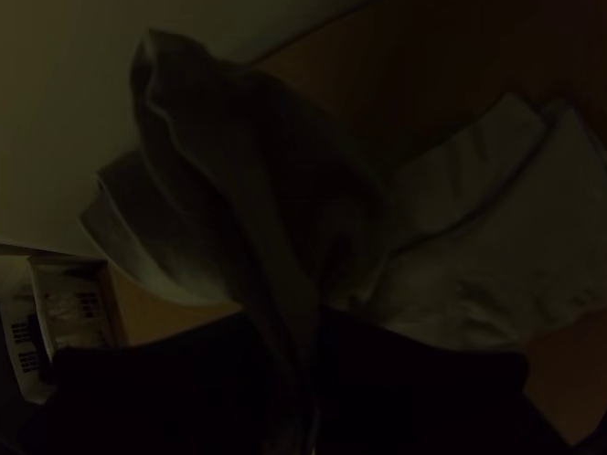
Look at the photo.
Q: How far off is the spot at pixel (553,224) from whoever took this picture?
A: 228mm
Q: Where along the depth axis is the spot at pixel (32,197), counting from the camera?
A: 409mm
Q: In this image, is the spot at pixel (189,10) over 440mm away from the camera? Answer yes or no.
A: no
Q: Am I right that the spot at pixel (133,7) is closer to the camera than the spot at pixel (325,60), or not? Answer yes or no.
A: yes
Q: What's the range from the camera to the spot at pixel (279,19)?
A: 315mm
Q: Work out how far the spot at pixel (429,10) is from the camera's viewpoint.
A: 289mm
